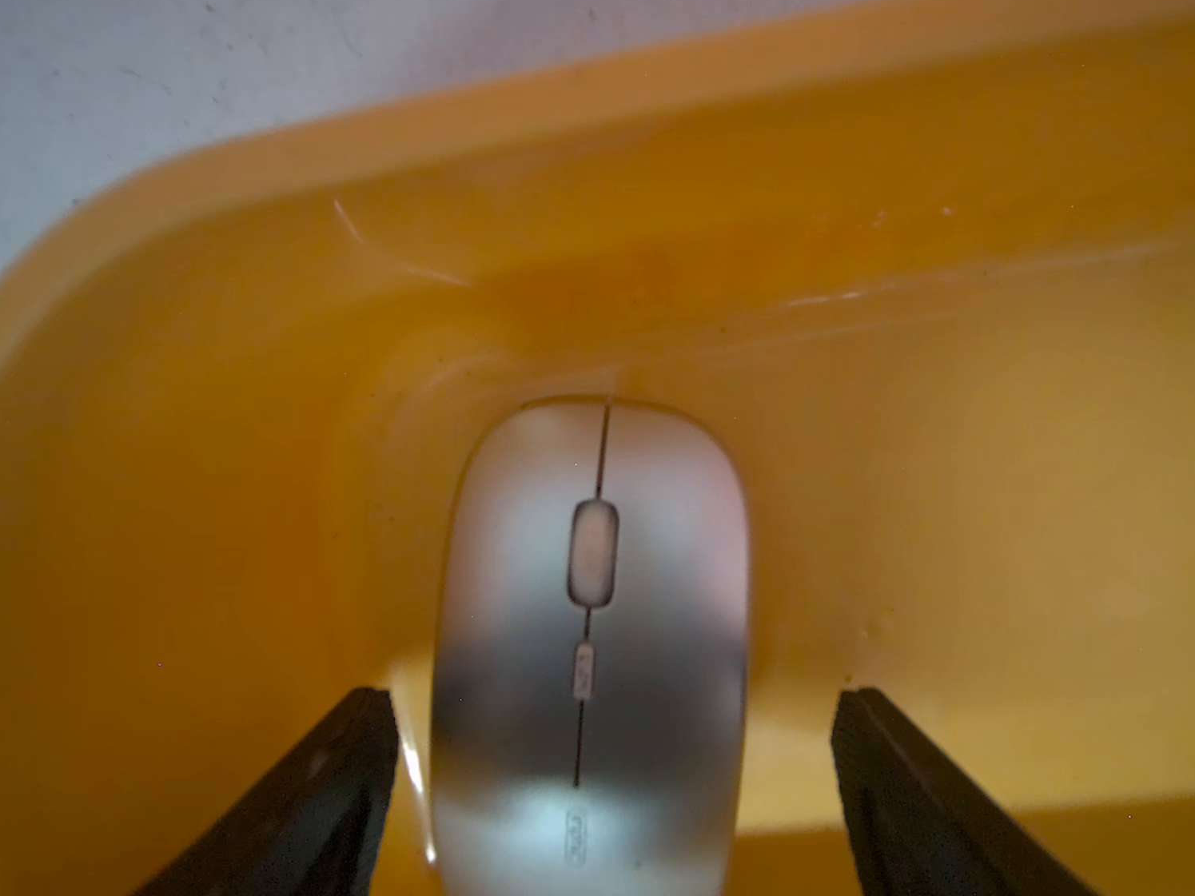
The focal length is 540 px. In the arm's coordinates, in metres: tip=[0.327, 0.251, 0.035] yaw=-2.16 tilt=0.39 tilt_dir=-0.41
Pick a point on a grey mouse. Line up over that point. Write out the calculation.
Grey mouse: at (589, 674)
Where the gripper would land: (633, 722)
Gap right in the image ≈ -0.007 m
Gap up in the image ≈ 0.009 m
Image right, in the arm's axes = (cos(yaw), sin(yaw)) = (cos(-2.16), sin(-2.16)) = (-0.556, -0.831)
Image up, in the arm's axes = (-sin(yaw), cos(yaw)) = (0.831, -0.556)
Move = gap right × image right + gap up × image up = -0.007 × (-0.556, -0.831) + 0.009 × (0.831, -0.556) = (0.011, 0.001) m
Goal = tip + move = (0.327, 0.251) + (0.011, 0.001) = (0.338, 0.252) m
Distance to move = √(0.011² + 0.001²) = 0.011 m
Lined up before moving (within 0.02 m)? 0.011 < 0.02, so yes
